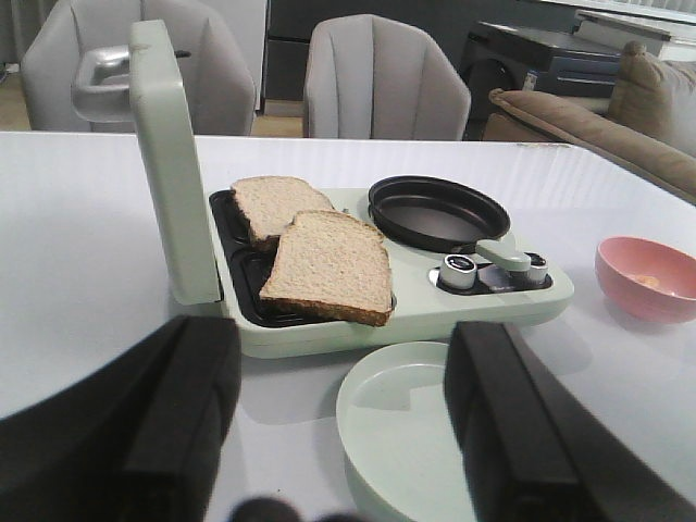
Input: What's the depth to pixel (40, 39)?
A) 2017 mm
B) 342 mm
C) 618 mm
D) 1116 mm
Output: D
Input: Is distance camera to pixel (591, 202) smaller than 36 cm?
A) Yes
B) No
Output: B
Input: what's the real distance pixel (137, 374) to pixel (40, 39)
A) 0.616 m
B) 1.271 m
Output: B
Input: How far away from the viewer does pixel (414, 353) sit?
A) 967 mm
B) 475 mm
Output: B
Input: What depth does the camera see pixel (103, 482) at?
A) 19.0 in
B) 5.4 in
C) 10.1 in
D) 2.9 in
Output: D
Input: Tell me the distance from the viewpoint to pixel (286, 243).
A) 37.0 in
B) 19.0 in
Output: B
